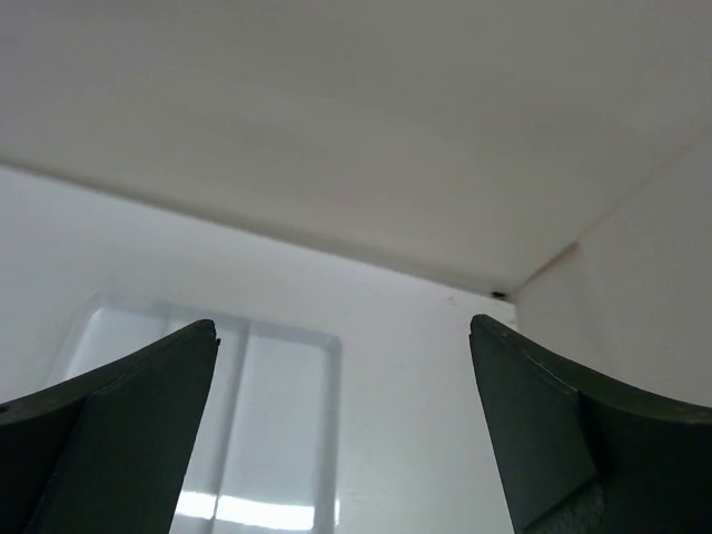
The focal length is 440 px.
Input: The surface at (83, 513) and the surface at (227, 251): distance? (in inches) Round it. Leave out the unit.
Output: 19
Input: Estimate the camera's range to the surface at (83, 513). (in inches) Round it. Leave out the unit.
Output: 3
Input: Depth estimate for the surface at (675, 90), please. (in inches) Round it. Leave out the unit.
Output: 15
